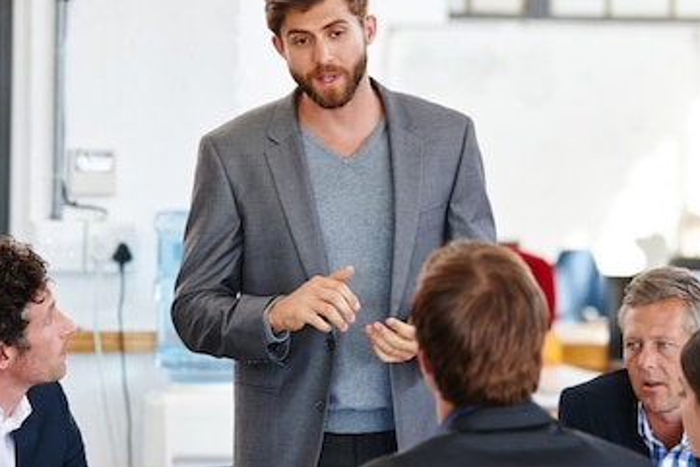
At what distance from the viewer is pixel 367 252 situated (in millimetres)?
3038

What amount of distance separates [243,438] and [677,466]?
769 mm

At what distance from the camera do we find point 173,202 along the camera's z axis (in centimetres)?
468

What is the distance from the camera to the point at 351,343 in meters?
3.01

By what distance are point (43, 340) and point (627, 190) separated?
809cm

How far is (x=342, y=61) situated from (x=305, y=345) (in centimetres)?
50

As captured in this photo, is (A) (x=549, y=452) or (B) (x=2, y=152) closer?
(A) (x=549, y=452)

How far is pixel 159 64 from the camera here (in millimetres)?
4669

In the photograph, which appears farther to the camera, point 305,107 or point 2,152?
point 2,152

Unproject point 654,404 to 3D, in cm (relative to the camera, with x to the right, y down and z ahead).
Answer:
(54, 30, 304)

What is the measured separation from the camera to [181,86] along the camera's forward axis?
4679 millimetres

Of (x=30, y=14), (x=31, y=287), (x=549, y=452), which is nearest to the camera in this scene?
(x=549, y=452)

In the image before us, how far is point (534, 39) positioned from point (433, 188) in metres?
7.44

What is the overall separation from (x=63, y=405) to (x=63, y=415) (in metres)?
0.02

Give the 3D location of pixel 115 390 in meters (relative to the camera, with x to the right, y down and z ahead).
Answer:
(-0.64, 0.43, 4.67)

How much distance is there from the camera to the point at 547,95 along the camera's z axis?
1040 cm

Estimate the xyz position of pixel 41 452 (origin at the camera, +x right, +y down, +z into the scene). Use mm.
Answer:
(-521, 370, 2899)

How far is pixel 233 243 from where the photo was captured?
10.2 ft

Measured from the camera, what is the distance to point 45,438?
2910mm

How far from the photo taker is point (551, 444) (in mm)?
1934

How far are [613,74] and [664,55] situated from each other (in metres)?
0.33

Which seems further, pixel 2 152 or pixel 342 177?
pixel 2 152

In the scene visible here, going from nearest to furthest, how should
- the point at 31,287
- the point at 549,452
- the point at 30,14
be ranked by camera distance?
the point at 549,452 → the point at 31,287 → the point at 30,14
